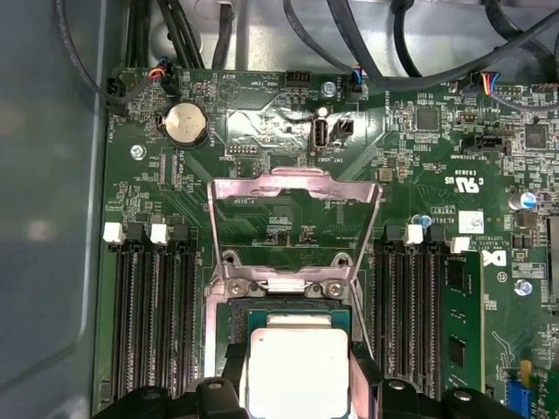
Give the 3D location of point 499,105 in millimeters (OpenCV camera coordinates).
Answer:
(116, -57, 180)

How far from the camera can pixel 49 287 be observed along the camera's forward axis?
0.435ft

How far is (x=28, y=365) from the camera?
0.12m

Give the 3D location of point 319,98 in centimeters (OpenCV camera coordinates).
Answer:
(2.1, -5.9, 17.7)

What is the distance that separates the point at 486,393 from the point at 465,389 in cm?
8.4

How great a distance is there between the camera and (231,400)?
3.75 inches

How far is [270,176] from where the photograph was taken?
11.5cm

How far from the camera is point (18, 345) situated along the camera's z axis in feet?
0.39

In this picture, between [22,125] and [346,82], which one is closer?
[22,125]

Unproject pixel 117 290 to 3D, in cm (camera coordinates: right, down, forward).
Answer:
(-7.6, 3.7, 16.3)

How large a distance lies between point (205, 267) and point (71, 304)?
0.194ft

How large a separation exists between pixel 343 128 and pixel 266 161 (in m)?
0.04

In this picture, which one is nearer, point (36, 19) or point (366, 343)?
point (36, 19)

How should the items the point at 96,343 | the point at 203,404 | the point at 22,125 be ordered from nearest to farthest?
the point at 203,404 → the point at 22,125 → the point at 96,343

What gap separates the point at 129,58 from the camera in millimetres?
186

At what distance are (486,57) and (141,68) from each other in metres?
0.17

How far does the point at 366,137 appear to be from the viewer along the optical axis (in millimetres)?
176

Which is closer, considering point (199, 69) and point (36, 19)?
point (36, 19)

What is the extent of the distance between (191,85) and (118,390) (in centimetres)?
15.2

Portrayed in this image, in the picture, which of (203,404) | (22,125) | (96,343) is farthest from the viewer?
(96,343)

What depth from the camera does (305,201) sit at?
0.567ft

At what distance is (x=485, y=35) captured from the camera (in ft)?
0.65

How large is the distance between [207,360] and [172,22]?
0.18 m
